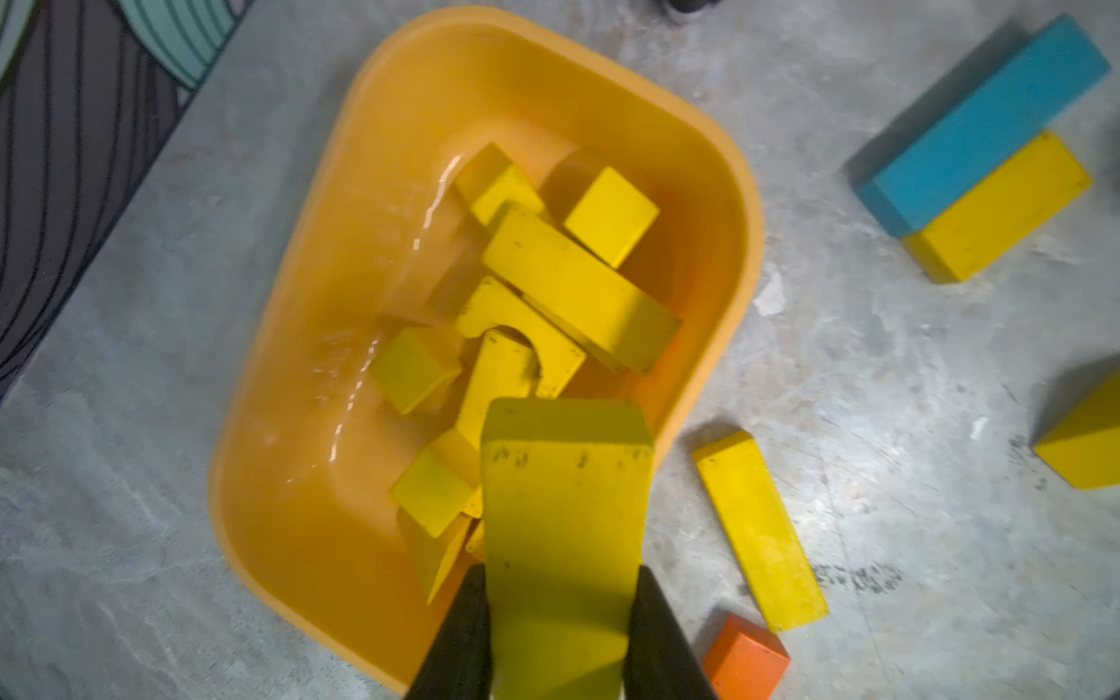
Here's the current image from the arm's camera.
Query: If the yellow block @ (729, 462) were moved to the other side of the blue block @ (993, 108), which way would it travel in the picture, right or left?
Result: Right
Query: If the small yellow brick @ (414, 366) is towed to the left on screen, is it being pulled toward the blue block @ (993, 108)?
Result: No
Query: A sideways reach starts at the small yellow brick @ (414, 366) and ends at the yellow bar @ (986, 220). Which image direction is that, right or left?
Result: Right
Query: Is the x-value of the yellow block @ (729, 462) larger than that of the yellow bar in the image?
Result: No
